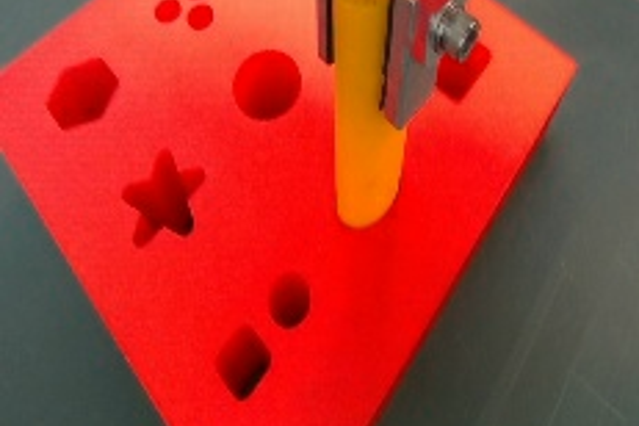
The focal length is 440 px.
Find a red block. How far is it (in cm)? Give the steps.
Position in the image: (192, 203)
Edges: (30, 49), (442, 303)
Apparent size = sqrt((442 - 30)**2 + (303 - 49)**2) = 484 px
True size ~ 23.5 cm
Depth = focal length * true size / apparent size = 440 * 23.5 / 484 = 21.4 cm
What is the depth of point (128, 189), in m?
0.199
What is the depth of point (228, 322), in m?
0.173
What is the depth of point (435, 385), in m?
0.211
